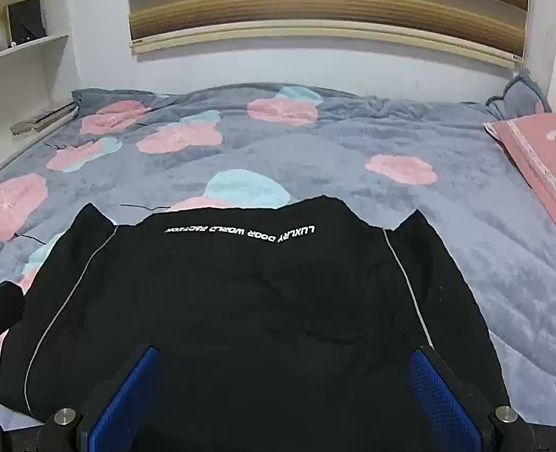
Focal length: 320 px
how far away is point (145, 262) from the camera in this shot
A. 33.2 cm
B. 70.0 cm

A

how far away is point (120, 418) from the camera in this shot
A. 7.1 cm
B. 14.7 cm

A

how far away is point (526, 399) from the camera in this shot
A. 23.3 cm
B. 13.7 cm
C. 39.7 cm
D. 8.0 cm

A

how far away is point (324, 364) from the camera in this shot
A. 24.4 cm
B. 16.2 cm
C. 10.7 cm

A

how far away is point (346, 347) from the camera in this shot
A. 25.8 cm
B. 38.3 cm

A

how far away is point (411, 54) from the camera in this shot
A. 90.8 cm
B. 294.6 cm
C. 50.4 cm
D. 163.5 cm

A

